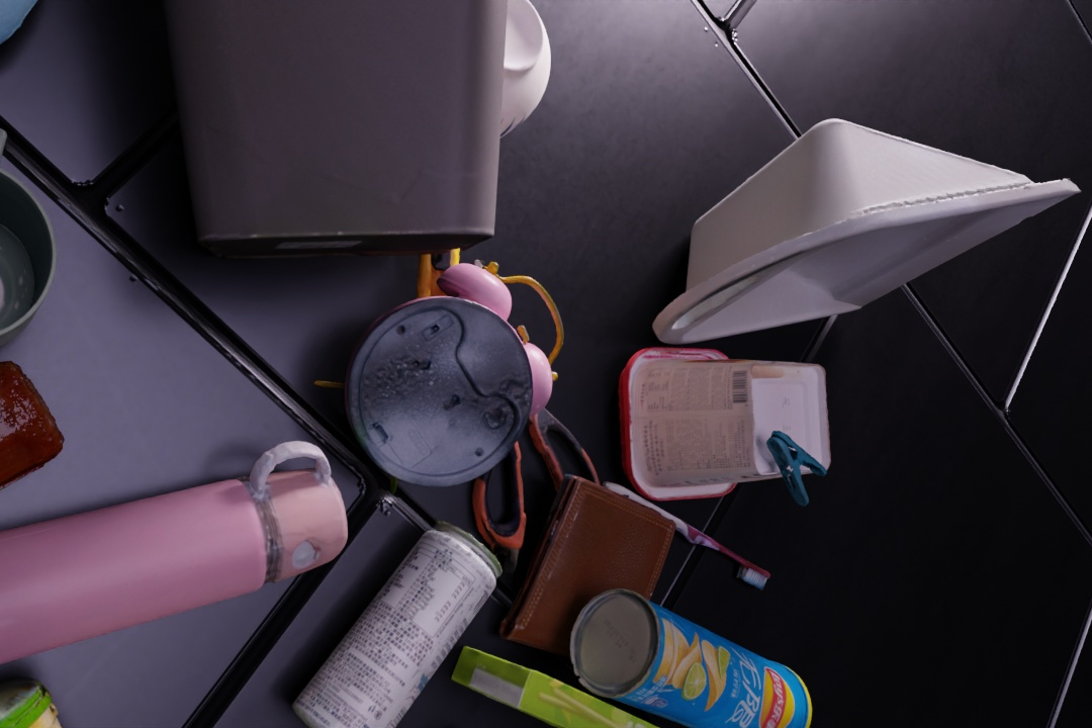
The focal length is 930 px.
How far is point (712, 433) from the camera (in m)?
0.624
